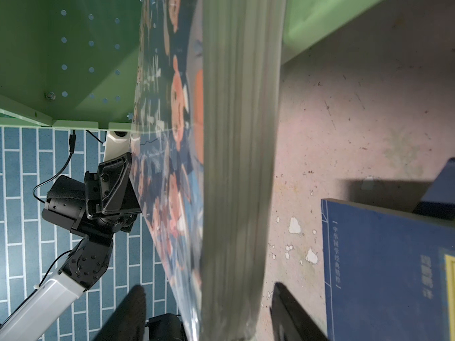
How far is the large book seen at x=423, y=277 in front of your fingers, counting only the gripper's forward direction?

~1.8 centimetres

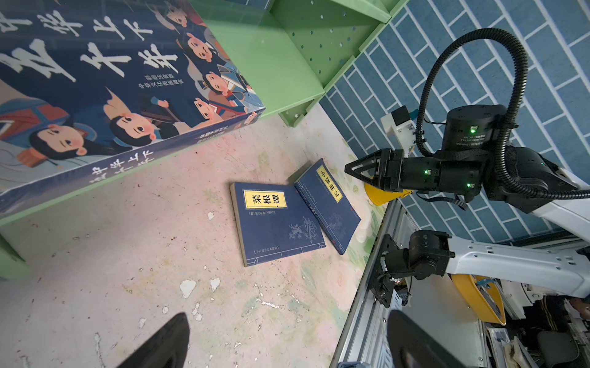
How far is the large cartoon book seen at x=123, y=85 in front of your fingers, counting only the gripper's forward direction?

~12.1 centimetres

